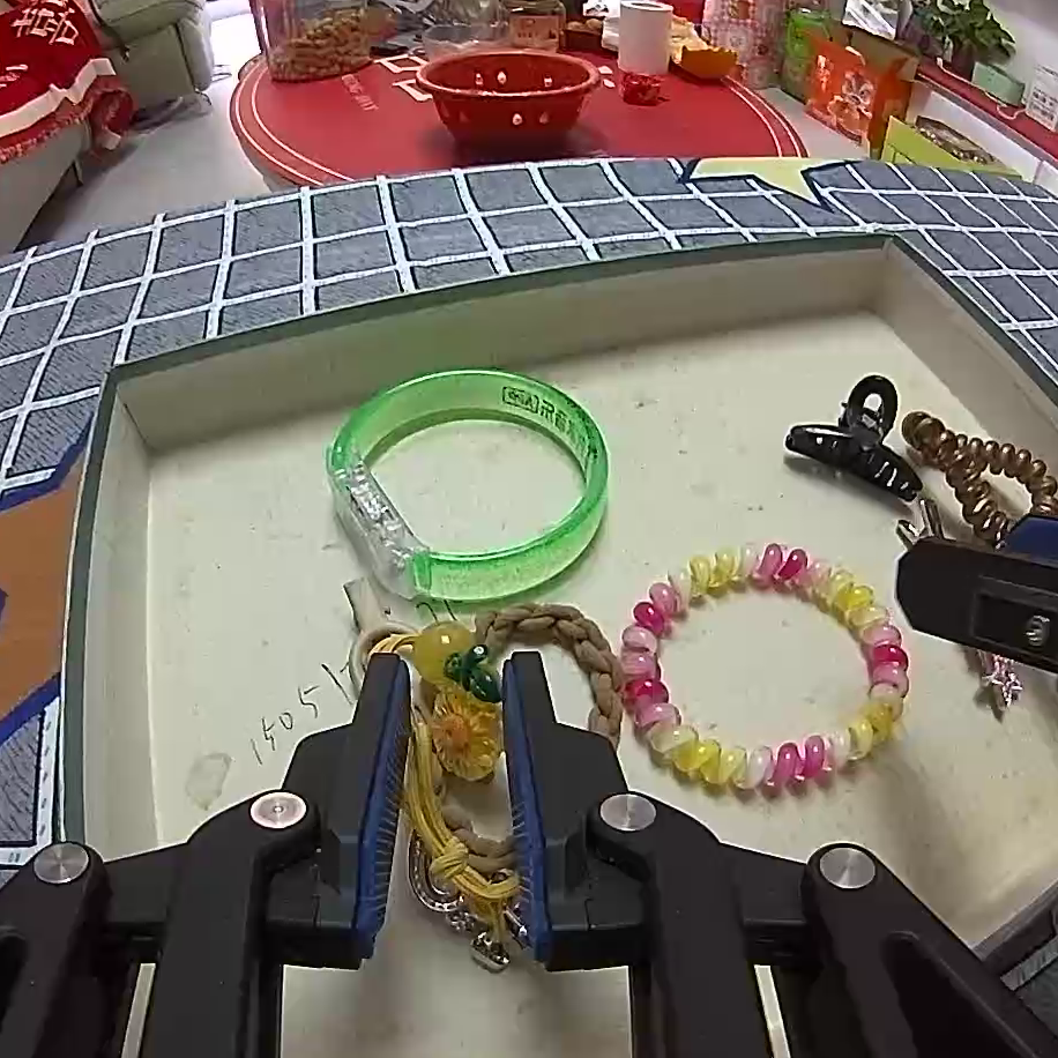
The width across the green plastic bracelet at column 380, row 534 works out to 3 inches.
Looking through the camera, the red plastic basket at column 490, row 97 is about 22 inches away.
